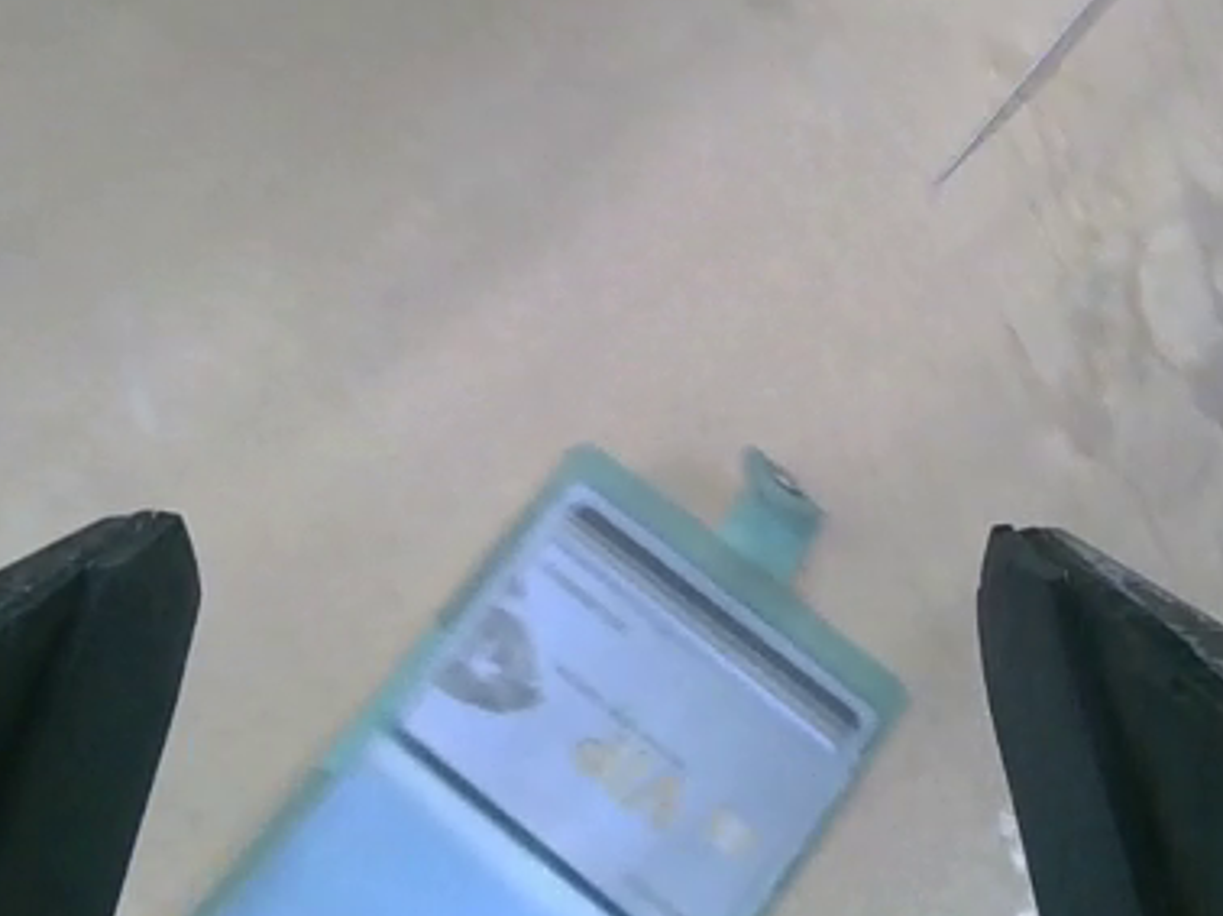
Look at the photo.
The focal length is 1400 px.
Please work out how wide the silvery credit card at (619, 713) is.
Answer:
Around 9.5 cm.
